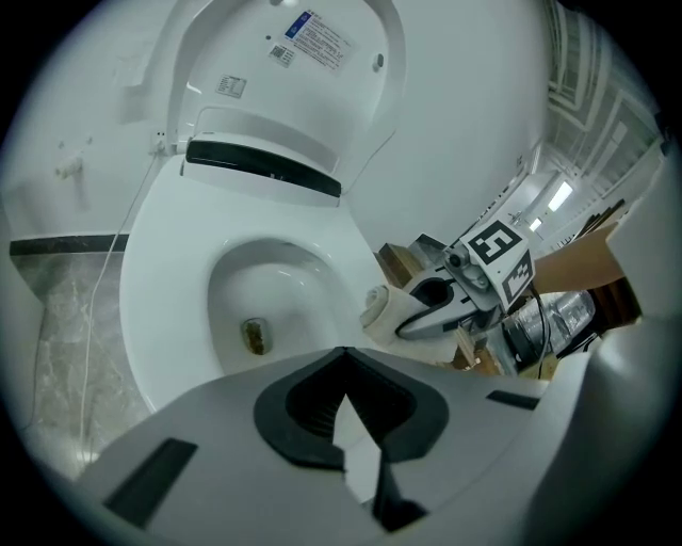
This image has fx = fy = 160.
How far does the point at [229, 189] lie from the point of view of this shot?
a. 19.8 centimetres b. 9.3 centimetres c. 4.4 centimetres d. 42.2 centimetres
a
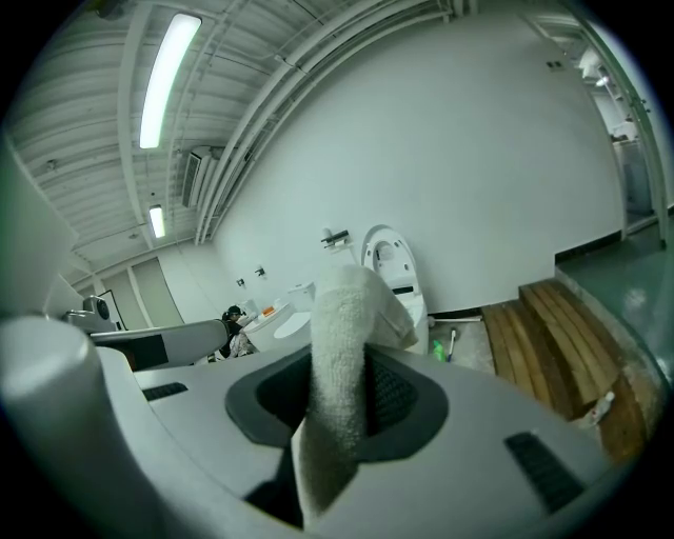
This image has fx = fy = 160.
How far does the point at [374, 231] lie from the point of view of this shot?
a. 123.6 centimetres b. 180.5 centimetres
a
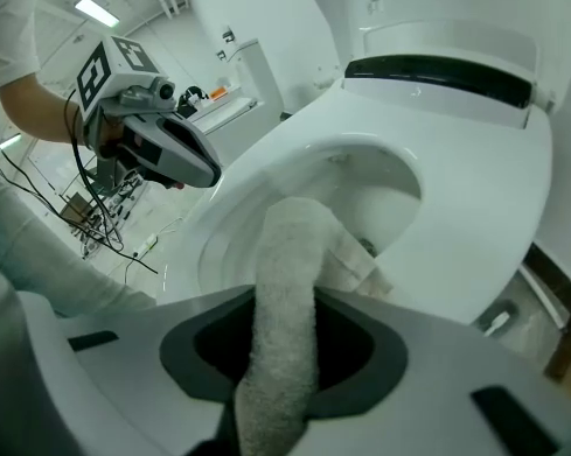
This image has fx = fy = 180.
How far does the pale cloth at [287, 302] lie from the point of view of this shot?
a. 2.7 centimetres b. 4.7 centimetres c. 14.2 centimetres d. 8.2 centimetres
d
